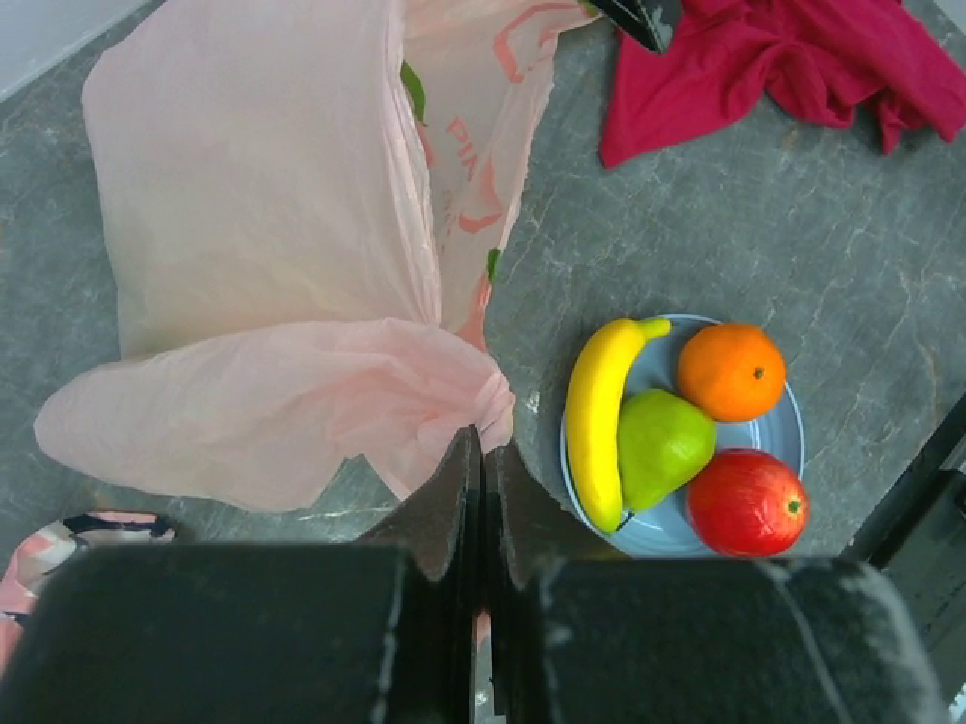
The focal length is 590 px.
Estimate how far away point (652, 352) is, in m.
0.475
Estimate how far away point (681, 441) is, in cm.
39.9
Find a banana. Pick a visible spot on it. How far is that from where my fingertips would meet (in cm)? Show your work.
Where the fingertips would meet: at (484, 438), depth ≈ 14.9 cm
Banana: at (606, 361), depth ≈ 41.1 cm
Ahead = object depth − fingertip depth = 41.1 − 14.9 = 26.2 cm
Right of the fingertips ≈ 8.1 cm
Down from the fingertips ≈ -2.1 cm
Distance = √(ahead² + right² + down²) = √(26.2² + 8.1² + (-2.1)²) = 27.5 cm
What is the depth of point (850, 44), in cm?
50.9
